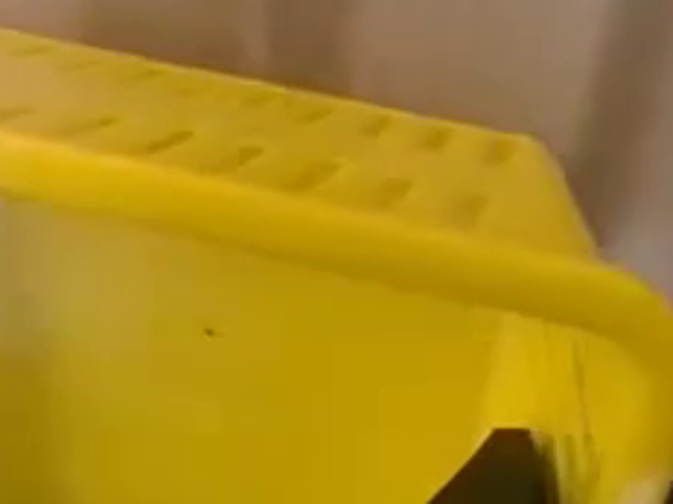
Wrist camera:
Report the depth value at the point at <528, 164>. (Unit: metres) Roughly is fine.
Roughly 0.11m.
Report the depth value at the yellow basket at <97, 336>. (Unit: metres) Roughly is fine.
Roughly 0.16m.
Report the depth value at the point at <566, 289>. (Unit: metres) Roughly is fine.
Roughly 0.07m.
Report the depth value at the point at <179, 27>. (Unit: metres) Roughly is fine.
Roughly 0.14m.
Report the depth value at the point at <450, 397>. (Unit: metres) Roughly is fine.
Roughly 0.15m.
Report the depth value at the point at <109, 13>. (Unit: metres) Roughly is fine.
Roughly 0.14m.
